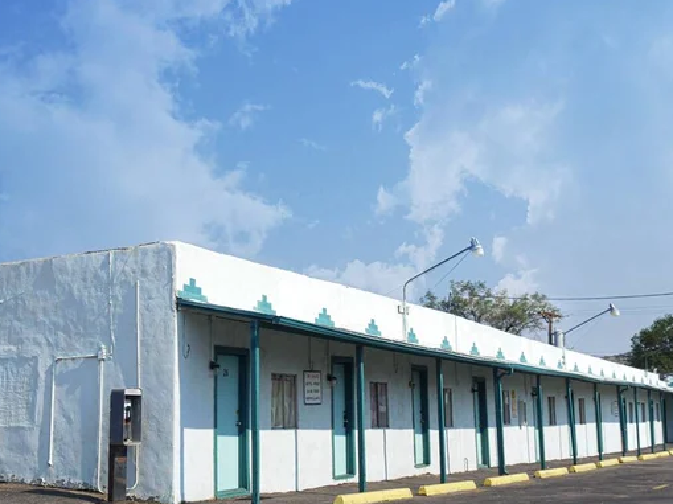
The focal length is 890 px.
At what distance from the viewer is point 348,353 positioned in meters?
18.6

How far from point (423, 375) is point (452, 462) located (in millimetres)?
2871

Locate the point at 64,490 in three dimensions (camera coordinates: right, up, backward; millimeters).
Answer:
(-4328, -3783, -14025)

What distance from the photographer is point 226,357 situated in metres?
15.0

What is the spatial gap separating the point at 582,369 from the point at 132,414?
31.8 metres

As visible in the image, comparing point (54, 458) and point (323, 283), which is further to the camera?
point (323, 283)

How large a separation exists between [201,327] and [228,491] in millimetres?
2726

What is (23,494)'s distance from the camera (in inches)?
538

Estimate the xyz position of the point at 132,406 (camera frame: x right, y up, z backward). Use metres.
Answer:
(-3.08, -2.34, -13.40)

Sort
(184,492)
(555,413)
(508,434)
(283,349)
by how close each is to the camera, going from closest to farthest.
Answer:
(184,492), (283,349), (508,434), (555,413)

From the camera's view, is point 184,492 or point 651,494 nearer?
point 184,492

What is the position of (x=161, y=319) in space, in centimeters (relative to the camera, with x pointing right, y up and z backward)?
(-271, -105, -1376)

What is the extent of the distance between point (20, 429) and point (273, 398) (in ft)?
14.4

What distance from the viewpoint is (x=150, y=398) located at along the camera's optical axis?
44.6 feet

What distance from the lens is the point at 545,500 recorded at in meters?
15.4

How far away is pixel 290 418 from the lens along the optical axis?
16.5 meters

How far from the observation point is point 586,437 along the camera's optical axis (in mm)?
38946

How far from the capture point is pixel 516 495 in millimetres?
16724

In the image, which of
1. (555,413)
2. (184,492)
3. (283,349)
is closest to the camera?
(184,492)

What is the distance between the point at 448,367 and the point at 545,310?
47.9 metres

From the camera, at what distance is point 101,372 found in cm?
1416

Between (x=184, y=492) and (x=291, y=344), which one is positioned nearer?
(x=184, y=492)

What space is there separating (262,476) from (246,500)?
3.81ft
